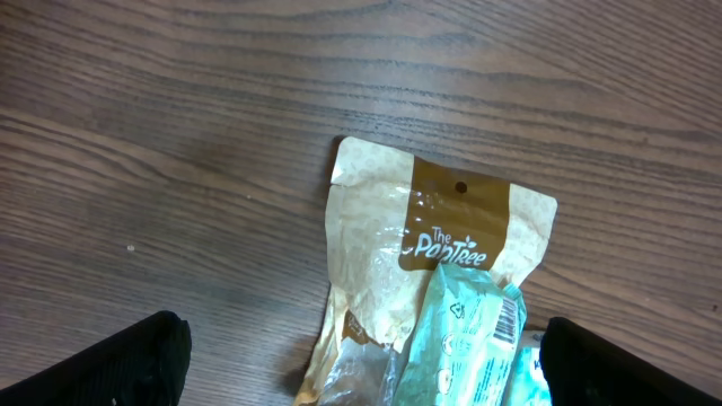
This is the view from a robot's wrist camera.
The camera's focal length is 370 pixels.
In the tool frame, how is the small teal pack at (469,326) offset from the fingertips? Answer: 0.059 metres right, then 0.076 metres down, then 0.080 metres forward
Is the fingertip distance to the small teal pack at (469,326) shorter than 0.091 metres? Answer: no
